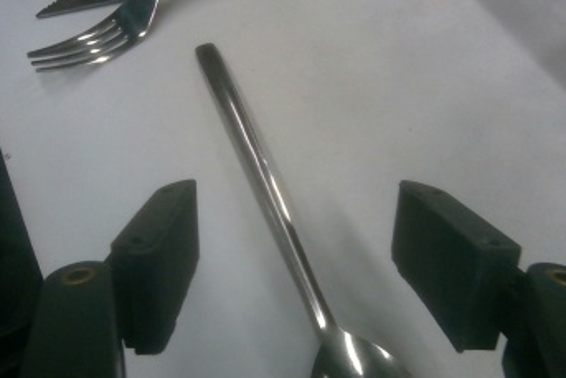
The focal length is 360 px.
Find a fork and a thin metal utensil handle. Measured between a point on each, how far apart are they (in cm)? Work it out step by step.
Fork: pixel (98, 45), depth ≈ 17.2 cm
Thin metal utensil handle: pixel (212, 61), depth ≈ 16.2 cm
Gap across the image ≈ 5.8 cm
Depth gap = 17.2 - 16.2 = 1.0 cm
Total distance = sqrt(gap across the image^2 + depth gap^2) = sqrt(5.8^2 + 1.0^2) = 5.9 cm
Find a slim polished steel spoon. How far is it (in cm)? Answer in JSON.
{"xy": [350, 357], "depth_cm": 11.7}
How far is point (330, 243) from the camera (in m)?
0.132
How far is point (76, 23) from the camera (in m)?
0.180
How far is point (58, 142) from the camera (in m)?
0.158
